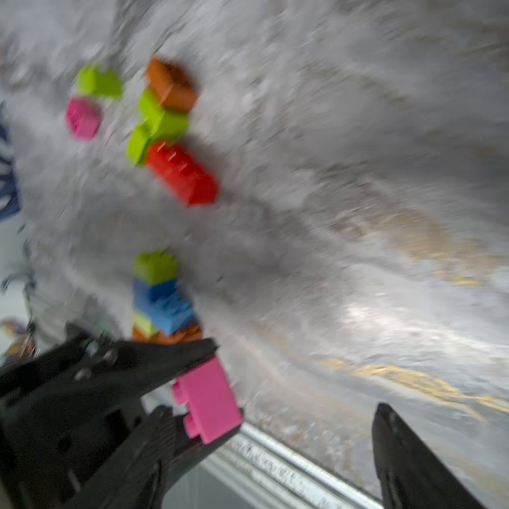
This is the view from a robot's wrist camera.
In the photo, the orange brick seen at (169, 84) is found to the left of the gripper.
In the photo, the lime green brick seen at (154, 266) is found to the left of the gripper.
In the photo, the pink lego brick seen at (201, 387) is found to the left of the gripper.
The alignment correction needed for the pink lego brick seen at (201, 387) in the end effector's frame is 4 centimetres left and 3 centimetres down.
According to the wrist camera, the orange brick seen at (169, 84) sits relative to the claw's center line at 10 centimetres up.
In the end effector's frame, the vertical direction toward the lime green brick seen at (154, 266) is down.
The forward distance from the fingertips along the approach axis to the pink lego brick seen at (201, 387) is 4 centimetres.
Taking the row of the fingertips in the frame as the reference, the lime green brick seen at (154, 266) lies above it.
